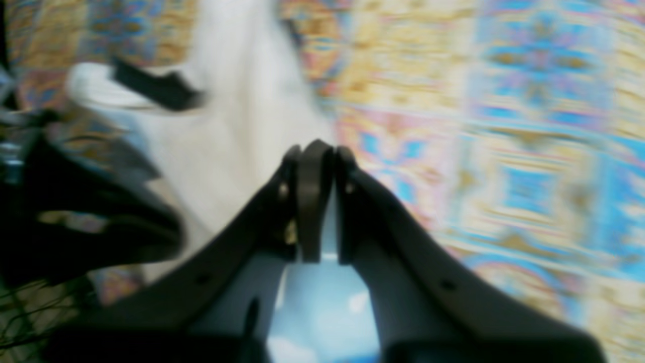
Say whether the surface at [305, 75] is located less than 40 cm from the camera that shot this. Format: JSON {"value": true}
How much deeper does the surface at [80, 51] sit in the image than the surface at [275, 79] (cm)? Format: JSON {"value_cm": 6}
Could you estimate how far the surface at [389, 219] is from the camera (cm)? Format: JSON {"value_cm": 8}
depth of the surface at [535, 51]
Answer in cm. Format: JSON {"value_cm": 19}
